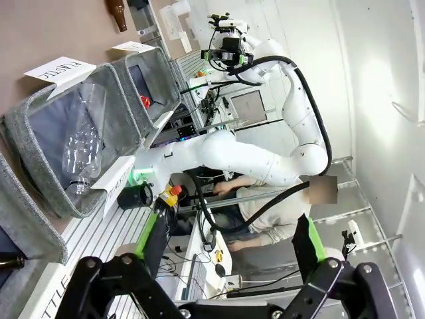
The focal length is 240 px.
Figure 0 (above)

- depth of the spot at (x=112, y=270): 3.5 inches
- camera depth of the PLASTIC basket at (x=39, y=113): 14.7 inches
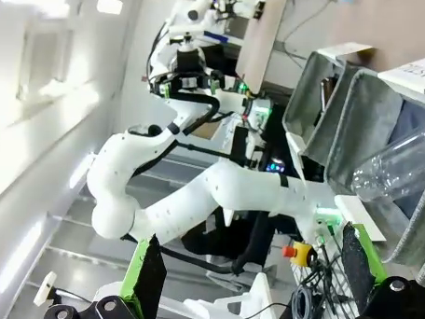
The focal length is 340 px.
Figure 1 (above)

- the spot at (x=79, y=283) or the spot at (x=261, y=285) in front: the spot at (x=261, y=285)
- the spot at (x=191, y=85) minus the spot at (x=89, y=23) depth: -116.0 inches
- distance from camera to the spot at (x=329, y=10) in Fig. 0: 101.9 inches
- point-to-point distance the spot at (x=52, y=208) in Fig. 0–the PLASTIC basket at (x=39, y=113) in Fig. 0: 7.3 inches
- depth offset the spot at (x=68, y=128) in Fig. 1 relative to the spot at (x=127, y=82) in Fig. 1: -77.7 inches
